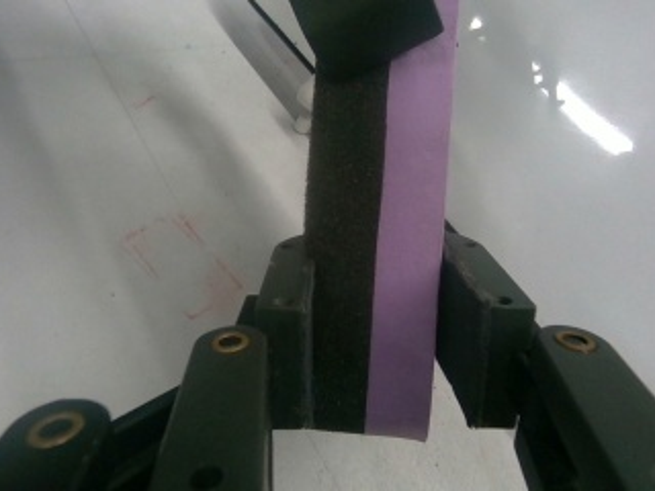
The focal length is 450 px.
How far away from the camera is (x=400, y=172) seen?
0.297ft

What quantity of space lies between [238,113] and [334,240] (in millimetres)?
162

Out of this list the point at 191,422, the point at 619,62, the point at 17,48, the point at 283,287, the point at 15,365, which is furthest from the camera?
the point at 17,48

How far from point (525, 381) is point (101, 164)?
182mm

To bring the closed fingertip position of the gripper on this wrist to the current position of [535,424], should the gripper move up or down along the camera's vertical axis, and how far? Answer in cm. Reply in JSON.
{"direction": "down", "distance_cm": 2.0}

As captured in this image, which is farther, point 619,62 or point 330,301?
point 619,62

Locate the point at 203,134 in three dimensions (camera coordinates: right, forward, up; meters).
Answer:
(-0.060, 0.216, 0.054)

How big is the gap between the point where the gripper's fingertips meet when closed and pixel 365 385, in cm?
3.0

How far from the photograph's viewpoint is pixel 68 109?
0.20 metres

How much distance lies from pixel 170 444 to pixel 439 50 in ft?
0.28

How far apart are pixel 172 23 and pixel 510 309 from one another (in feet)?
0.87

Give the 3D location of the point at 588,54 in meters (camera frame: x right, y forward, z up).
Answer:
(0.102, 0.172, 0.075)

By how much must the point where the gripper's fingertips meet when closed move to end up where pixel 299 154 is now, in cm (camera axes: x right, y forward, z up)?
(-2.5, 11.4, 5.5)

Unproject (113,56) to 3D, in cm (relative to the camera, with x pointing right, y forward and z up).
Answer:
(-11.1, 23.1, 9.8)

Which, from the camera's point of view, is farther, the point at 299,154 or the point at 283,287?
the point at 299,154

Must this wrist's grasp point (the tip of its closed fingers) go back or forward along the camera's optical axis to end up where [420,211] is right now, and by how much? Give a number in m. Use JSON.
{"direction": "back", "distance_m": 0.022}

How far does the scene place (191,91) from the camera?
23.2 centimetres

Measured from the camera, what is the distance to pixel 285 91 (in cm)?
25.5

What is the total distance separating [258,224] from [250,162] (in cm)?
3.7

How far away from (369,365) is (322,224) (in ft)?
0.10

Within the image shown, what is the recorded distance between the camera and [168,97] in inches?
8.86

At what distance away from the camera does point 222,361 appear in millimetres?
65

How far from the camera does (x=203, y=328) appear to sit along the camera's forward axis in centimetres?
15.9

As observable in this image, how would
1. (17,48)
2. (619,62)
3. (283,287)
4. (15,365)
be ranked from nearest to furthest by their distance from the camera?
1. (283,287)
2. (15,365)
3. (619,62)
4. (17,48)

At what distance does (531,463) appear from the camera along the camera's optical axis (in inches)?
2.71

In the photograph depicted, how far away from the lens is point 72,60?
0.22m

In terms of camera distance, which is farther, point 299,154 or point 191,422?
point 299,154
